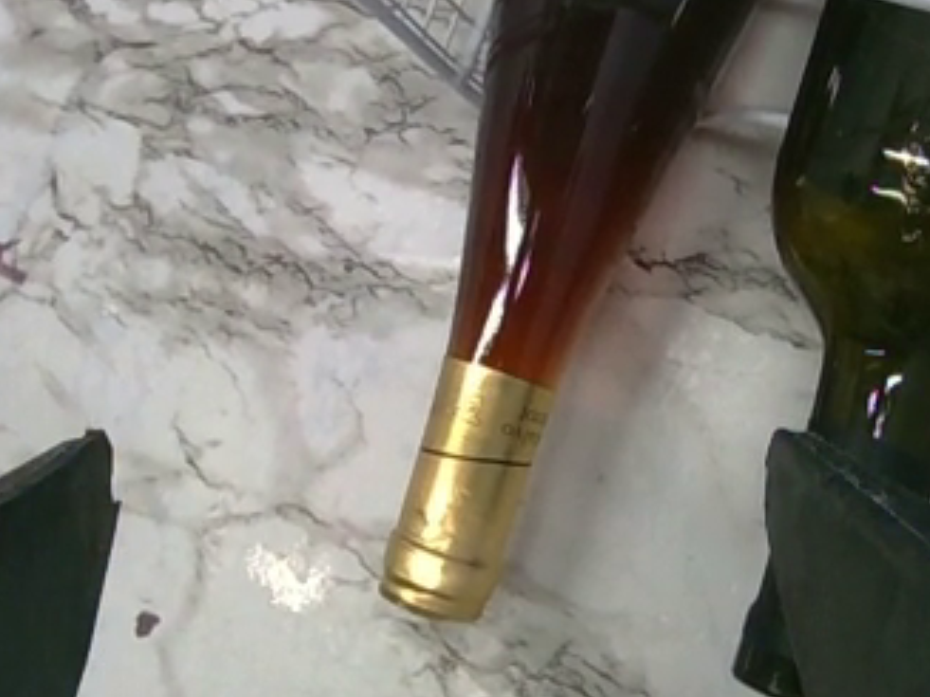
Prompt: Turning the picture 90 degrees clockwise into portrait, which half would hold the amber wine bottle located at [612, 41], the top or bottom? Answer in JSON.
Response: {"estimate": "bottom"}

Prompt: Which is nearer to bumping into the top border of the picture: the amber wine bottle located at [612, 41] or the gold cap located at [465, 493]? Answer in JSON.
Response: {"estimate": "the amber wine bottle"}

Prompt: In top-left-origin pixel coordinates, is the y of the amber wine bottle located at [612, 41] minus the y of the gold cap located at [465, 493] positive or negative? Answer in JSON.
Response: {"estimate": "negative"}

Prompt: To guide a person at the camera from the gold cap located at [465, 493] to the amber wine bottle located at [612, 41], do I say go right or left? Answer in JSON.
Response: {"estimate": "right"}

